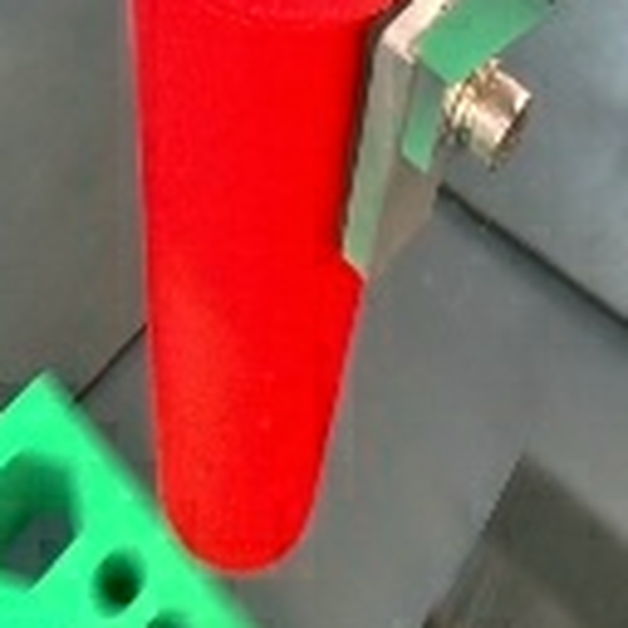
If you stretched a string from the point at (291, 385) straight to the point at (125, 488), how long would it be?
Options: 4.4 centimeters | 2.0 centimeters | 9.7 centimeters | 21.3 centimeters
21.3 centimeters
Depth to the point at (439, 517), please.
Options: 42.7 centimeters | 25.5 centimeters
42.7 centimeters
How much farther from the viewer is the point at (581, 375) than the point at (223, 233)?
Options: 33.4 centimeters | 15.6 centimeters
33.4 centimeters
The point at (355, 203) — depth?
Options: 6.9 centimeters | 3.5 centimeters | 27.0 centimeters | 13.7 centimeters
13.7 centimeters
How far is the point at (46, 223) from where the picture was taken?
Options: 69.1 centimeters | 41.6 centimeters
41.6 centimeters
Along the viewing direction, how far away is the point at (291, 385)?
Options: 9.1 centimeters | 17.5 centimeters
17.5 centimeters
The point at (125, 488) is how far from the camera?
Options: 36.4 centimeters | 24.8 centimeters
36.4 centimeters
